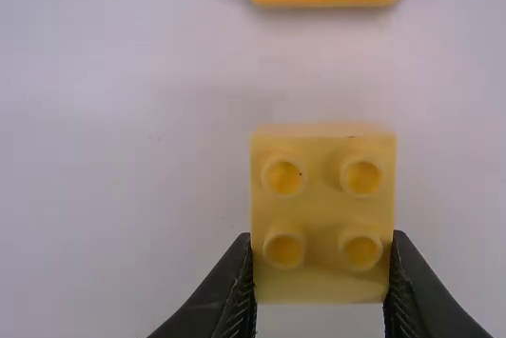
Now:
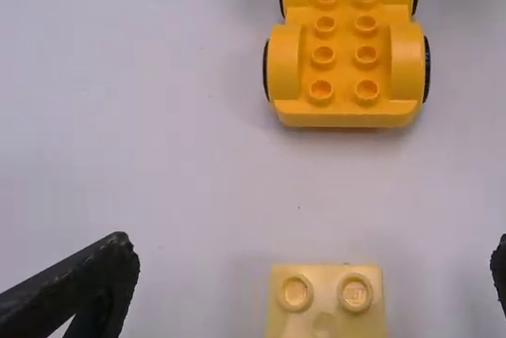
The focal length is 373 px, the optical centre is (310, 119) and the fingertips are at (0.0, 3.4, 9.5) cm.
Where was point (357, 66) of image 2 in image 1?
out of view
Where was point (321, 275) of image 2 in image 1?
[318, 148]
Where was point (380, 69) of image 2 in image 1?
out of view
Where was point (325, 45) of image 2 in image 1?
out of view
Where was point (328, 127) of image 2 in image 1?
[306, 7]
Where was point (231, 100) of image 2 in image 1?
out of view
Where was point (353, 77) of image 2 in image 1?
out of view
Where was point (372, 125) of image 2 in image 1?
[357, 5]
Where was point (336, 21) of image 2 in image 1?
out of view
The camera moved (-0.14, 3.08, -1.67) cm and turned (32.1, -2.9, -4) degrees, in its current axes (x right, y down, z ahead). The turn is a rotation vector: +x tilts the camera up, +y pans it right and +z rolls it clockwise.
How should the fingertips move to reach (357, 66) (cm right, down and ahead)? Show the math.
Same point in image 1: out of view, so can't triangulate
Depth: about 13.7 cm
Right of the camera = (x - centre x) * depth / focal length = (357 - 310) * 13.7 / 373 = 1.7 cm
Down from the camera = (y - centre y) * depth / focal length = (66 - 119) * 13.7 / 373 = -1.9 cm
From the fingertips = (right, down, depth) - fingertips = (1.7, -1.9, 13.7) - (0.0, 3.4, 9.5) = (1.7, -5.3, 4.2) cm
Is that point where the fingertips would close? no
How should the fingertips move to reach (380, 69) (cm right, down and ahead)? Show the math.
Same point in image 1: out of view, so can't triangulate
Depth: about 13.6 cm
Right of the camera = (x - centre x) * depth / focal length = (380 - 310) * 13.6 / 373 = 2.6 cm
Down from the camera = (y - centre y) * depth / focal length = (69 - 119) * 13.6 / 373 = -1.8 cm
From the fingertips = (right, down, depth) - fingertips = (2.6, -1.8, 13.6) - (0.0, 3.4, 9.5) = (2.6, -5.2, 4.1) cm
Is that point where the fingertips would close? no
